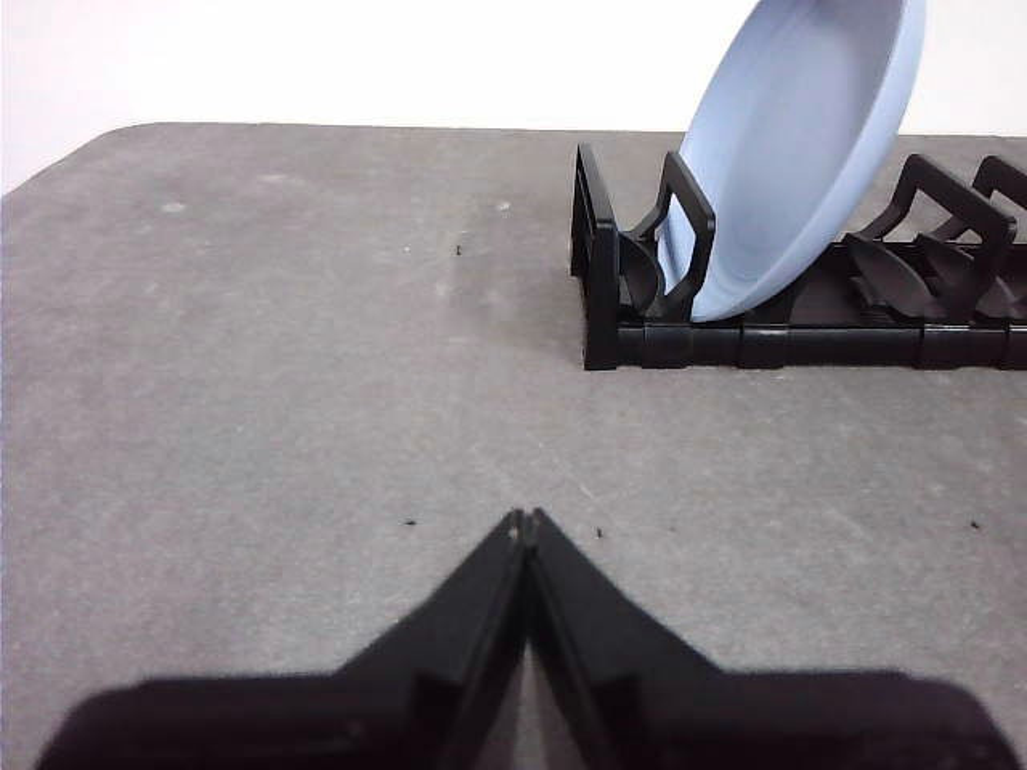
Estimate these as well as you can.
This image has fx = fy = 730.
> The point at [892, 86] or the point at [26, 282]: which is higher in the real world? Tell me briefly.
The point at [892, 86] is higher.
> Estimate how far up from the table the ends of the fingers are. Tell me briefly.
The tips are 0.114 metres up.
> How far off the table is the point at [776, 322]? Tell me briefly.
It's 0.022 metres up.
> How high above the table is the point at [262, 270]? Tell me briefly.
Its height is 0.000 metres.
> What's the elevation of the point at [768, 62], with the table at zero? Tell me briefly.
Its height is 0.119 metres.
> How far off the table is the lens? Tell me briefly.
It's 0.210 metres up.
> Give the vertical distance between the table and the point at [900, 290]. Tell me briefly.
It's 0.021 metres up.
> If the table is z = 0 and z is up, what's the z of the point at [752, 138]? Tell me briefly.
Its height is 0.083 metres.
